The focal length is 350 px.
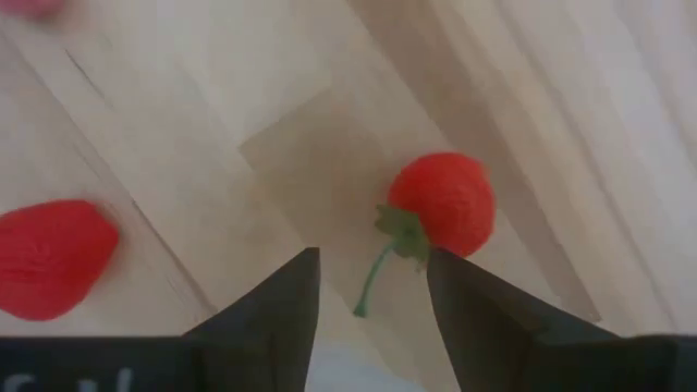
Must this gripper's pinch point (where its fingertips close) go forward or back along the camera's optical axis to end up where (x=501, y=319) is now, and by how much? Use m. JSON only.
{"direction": "back", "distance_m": 0.043}

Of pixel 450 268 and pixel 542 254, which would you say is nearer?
pixel 450 268

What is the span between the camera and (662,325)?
0.157 meters

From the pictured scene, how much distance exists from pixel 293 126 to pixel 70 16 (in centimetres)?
8.6

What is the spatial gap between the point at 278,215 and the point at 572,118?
0.125 m

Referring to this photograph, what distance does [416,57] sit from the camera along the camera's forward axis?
134 mm

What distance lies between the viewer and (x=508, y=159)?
14.2cm

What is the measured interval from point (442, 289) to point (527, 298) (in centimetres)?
2.5

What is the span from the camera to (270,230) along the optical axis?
140 millimetres

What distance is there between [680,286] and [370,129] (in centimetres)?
15.5

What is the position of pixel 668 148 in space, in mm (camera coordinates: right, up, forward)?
(135, 21, 146)

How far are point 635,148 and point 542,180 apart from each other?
0.136 feet

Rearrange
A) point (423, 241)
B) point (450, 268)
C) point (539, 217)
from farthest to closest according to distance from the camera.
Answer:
1. point (539, 217)
2. point (423, 241)
3. point (450, 268)

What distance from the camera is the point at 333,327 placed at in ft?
0.485

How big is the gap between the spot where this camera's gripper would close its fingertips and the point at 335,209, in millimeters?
37

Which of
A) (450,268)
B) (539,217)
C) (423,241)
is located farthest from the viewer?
(539,217)

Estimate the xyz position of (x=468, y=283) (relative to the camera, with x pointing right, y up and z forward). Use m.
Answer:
(0.028, -0.019, 0.079)

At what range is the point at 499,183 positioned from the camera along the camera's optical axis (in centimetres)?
14.3

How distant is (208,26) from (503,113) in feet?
0.383

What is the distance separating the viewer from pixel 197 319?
14.3 cm

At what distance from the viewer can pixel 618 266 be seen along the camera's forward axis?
152mm

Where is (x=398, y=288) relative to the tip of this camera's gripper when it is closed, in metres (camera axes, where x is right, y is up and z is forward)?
(0.011, -0.019, 0.038)

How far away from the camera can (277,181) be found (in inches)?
5.41

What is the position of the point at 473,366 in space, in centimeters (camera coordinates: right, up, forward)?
(2.8, -3.8, 7.8)

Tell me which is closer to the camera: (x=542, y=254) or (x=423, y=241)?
(x=423, y=241)

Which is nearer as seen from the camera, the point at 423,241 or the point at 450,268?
the point at 450,268

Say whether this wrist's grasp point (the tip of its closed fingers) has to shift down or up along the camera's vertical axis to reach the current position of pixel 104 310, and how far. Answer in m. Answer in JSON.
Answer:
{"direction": "down", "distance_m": 0.027}
